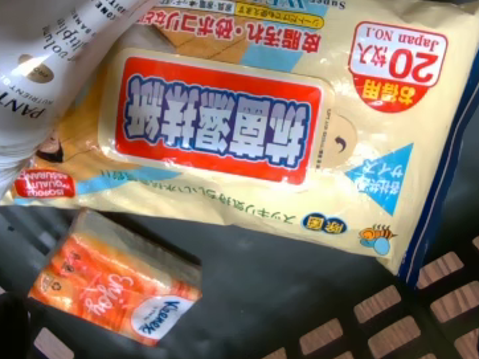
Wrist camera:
finger alignment to the yellow wipes pack at (285, 125) ... 1.6 centimeters to the right, then 1.0 centimeters up
finger alignment to the white leaf-printed pouch ... 7.2 centimeters to the left, then 4.6 centimeters up
claw tip to the small orange tissue pack at (115, 286) distance ... 13.7 centimeters
